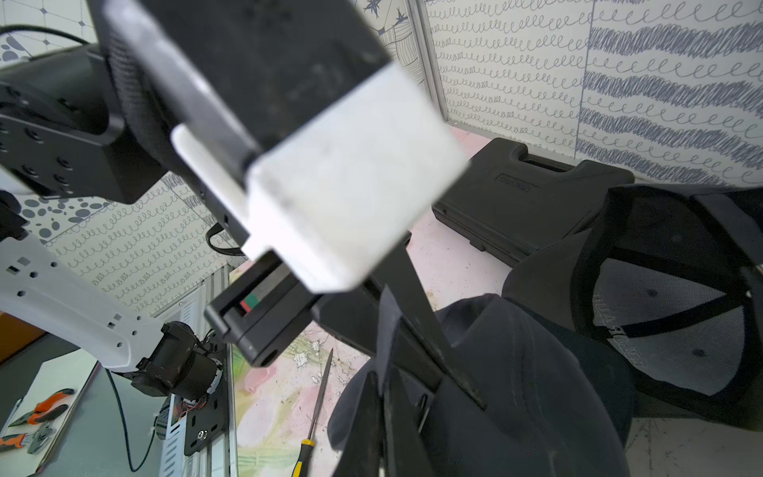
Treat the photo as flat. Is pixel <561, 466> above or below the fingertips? Pixel <561, 466> appears below the fingertips in the photo.
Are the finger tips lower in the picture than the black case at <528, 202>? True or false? True.
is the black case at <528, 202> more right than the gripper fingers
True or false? true
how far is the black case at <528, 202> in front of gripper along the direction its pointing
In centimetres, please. That'd be 31.1 cm.
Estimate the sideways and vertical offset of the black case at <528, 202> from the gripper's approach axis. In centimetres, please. The gripper should go 21.9 cm right and 5.0 cm down.
